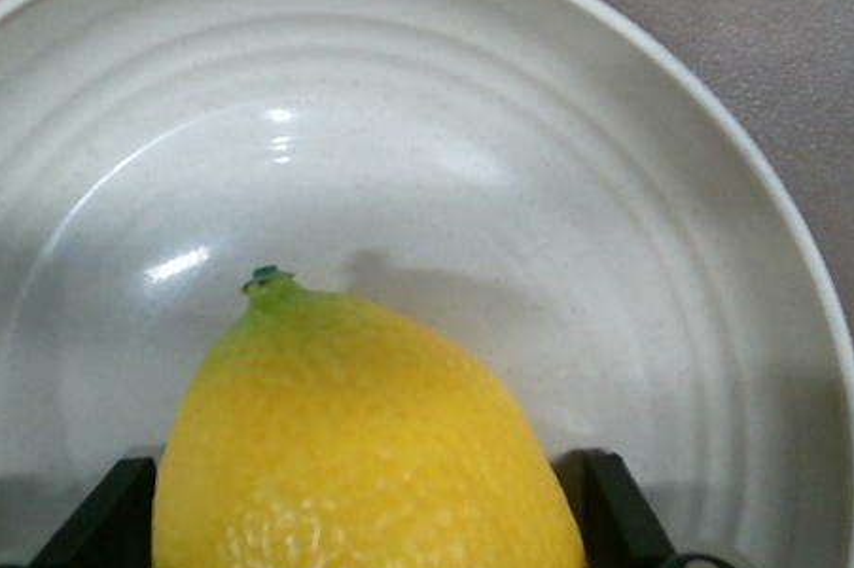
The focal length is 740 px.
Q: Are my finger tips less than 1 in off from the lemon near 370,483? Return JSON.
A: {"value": false}
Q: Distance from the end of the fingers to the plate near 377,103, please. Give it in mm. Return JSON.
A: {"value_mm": 82}
